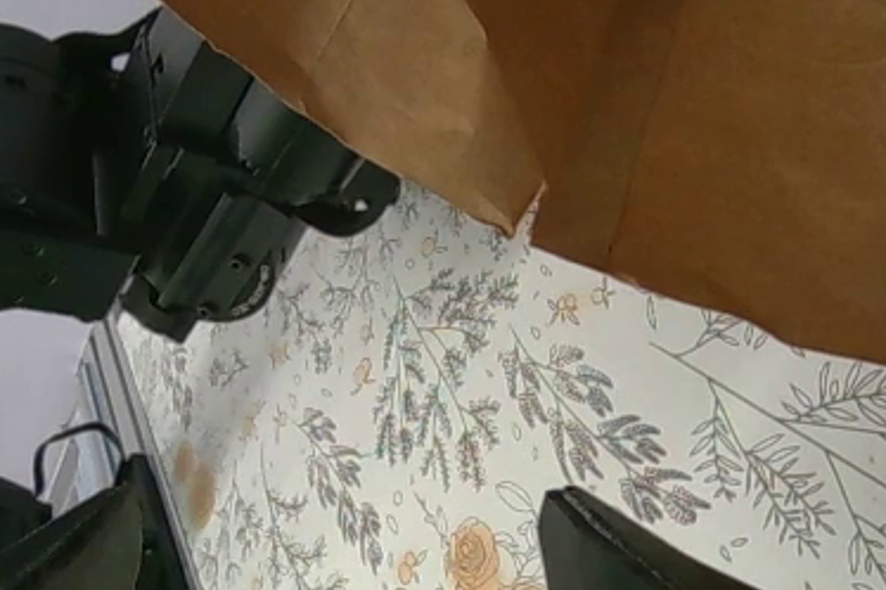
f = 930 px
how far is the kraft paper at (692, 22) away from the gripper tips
about 16.8 centimeters

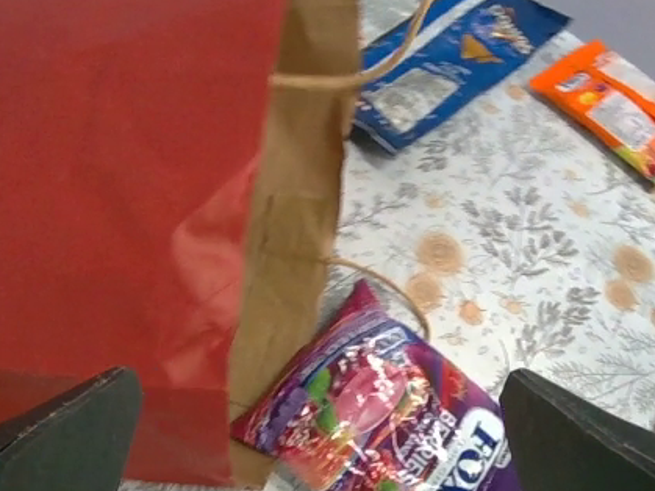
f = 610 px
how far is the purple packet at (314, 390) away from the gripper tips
about 22.0 centimeters

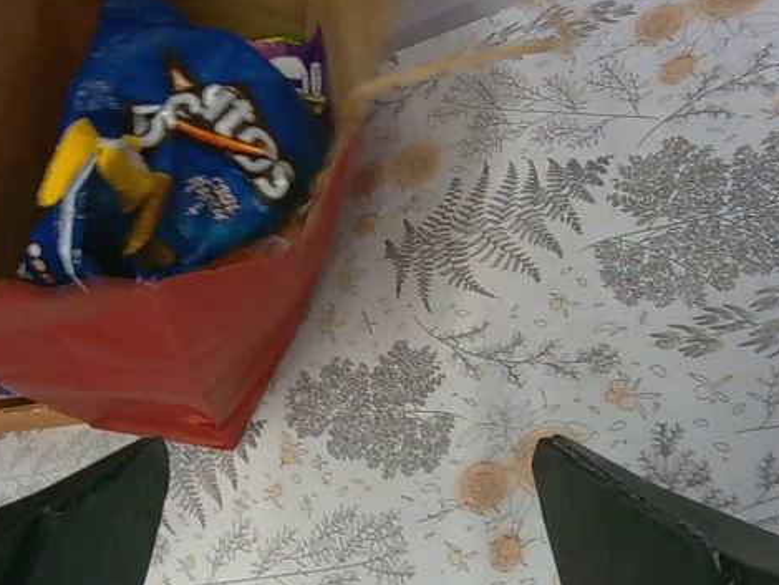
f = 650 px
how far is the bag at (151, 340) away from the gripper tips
about 19.2 centimeters

